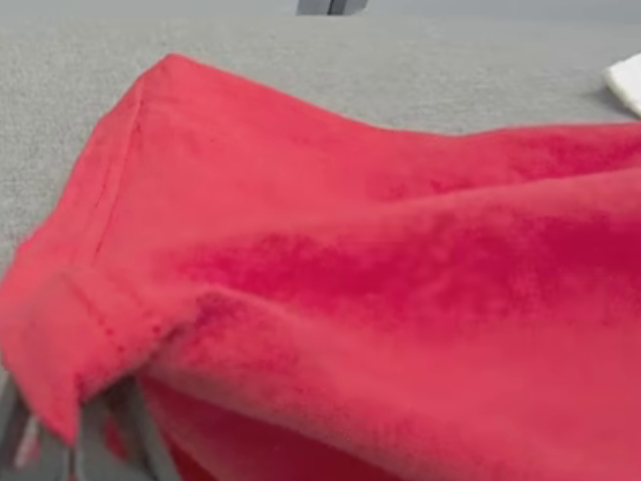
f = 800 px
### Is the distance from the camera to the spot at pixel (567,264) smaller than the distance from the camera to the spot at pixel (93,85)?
Yes

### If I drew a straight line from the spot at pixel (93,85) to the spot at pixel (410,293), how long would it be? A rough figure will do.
6 inches

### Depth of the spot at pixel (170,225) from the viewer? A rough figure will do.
9 inches

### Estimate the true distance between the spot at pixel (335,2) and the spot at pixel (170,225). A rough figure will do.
22 inches

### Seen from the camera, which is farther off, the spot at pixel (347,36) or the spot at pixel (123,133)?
The spot at pixel (347,36)

